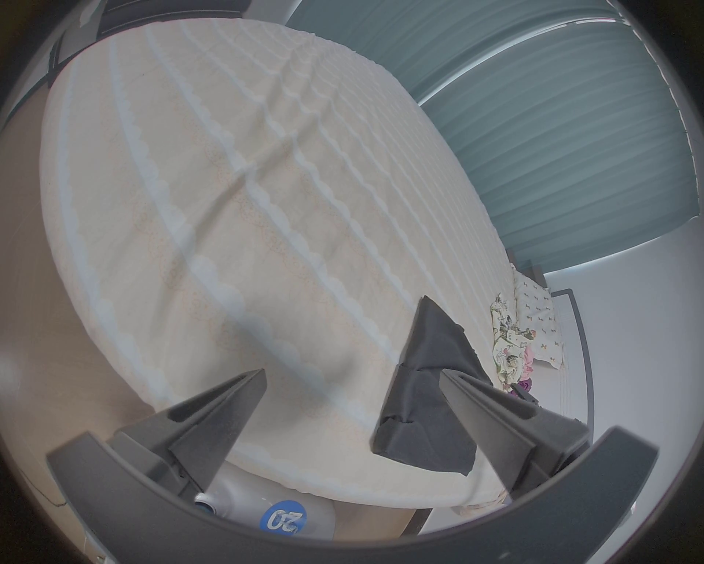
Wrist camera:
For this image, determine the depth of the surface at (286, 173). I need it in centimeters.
17.6 centimeters.

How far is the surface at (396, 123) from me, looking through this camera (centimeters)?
44.0 centimeters.

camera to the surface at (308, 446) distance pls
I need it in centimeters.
Depth: 12.3 centimeters.

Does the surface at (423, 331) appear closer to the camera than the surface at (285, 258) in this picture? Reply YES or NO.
NO

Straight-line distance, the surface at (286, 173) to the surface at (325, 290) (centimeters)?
Roughly 12.8 centimeters.

